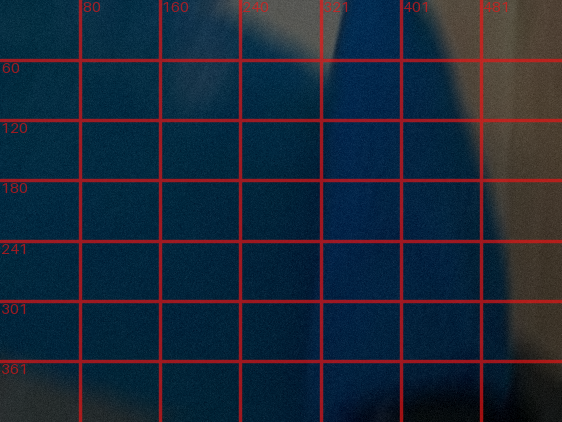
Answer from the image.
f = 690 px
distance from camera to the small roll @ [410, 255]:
3.9 inches.
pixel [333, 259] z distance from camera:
4.3 inches.
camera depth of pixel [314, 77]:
6.7 inches.
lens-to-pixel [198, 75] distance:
6.5 inches.
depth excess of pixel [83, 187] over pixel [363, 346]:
2.1 inches.
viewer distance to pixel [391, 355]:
3.5 inches.
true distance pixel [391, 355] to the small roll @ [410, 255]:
0.7 inches.
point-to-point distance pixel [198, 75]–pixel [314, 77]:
1.1 inches.
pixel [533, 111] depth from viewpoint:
7.0 inches.
